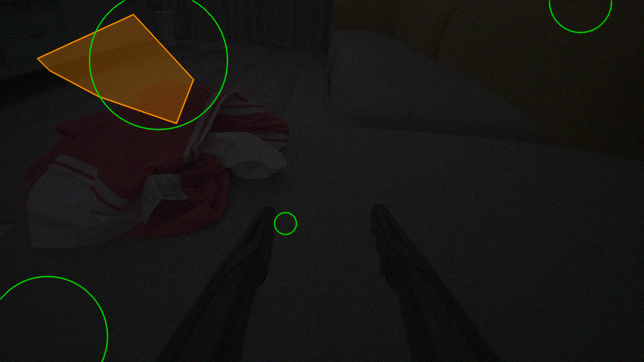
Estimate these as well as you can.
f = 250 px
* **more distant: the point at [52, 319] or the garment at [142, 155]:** the garment at [142, 155]
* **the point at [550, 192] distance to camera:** 294 millimetres
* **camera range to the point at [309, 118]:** 1437 millimetres
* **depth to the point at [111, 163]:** 204 millimetres
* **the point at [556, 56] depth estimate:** 679 millimetres
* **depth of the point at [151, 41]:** 2627 millimetres
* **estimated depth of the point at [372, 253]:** 209 millimetres
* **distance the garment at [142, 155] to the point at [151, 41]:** 3377 millimetres
